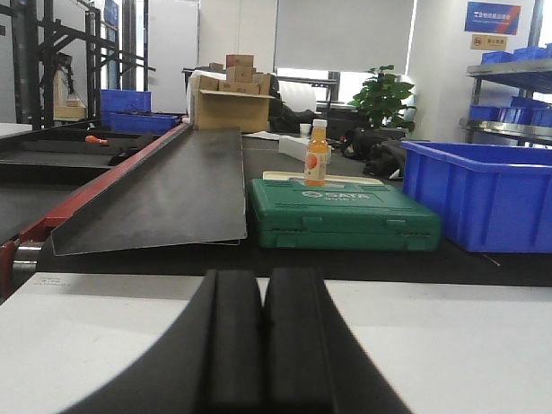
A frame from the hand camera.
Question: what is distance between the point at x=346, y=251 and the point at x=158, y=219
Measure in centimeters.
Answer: 35.5 cm

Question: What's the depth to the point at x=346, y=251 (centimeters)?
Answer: 82.3 cm

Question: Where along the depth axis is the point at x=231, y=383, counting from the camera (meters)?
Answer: 0.078 m

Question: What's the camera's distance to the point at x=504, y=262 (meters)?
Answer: 0.846 m

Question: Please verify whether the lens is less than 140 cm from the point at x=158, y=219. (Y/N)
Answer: Y

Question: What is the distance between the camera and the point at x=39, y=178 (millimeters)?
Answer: 1540 mm

